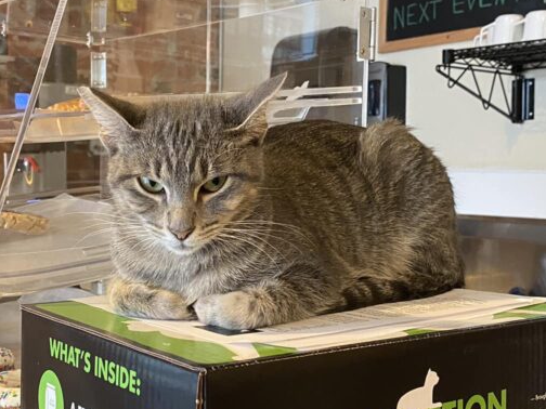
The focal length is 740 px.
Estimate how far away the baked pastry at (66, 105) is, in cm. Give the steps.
Endpoints: (45, 108), (87, 108)
Physical size: about 5.2 cm
Size in pixels = 87 - 45 = 42 px
Depth = focal length * physical size / size in pixels = 740 * 5.2 / 42 = 91.6 cm
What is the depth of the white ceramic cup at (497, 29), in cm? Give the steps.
Endpoints: (476, 37), (522, 34)
Physical size: about 13.0 cm
Size in pixels = sqrt((522 - 476)^2 + (37 - 34)^2) = 46 px
Depth = focal length * physical size / size in pixels = 740 * 13.0 / 46 = 209.1 cm
